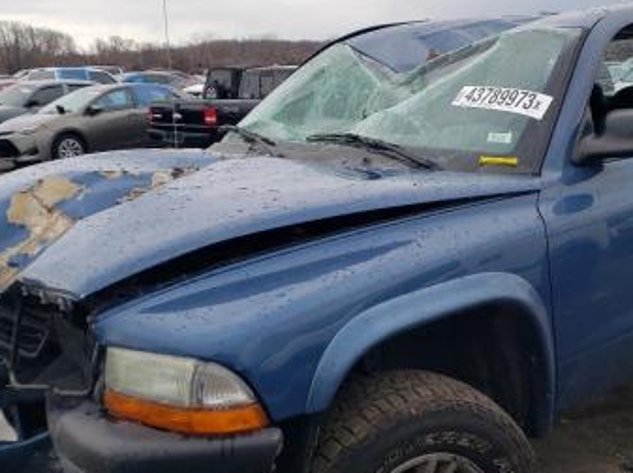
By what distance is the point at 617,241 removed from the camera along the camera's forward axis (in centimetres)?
286

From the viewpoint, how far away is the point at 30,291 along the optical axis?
236 cm

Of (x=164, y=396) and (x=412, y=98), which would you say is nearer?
(x=164, y=396)

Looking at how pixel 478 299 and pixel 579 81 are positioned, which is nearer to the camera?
pixel 478 299

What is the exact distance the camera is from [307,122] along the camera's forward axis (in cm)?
398

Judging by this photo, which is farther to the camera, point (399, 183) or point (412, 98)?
point (412, 98)

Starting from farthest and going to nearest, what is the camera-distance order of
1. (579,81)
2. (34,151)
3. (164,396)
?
(34,151), (579,81), (164,396)

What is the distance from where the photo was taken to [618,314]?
291 centimetres

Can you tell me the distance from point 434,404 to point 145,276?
841mm

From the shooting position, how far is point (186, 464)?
6.53ft

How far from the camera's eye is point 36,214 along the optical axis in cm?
295

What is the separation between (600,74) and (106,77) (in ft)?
90.5

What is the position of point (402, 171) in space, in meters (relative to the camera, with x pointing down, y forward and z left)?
(-0.21, 2.84, -0.29)

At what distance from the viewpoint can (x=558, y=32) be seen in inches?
123

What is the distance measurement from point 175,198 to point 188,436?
2.87 feet

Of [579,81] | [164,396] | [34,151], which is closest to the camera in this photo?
[164,396]

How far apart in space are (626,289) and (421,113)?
971 mm

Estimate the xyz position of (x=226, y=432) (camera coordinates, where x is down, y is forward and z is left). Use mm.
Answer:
(460, 2013, 210)

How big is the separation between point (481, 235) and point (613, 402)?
2.09 metres

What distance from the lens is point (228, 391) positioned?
2014 millimetres

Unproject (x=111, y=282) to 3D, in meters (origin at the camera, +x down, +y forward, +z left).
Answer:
(0.12, 2.17, 0.51)

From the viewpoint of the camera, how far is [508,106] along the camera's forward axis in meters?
2.95

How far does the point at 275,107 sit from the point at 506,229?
1.98 meters
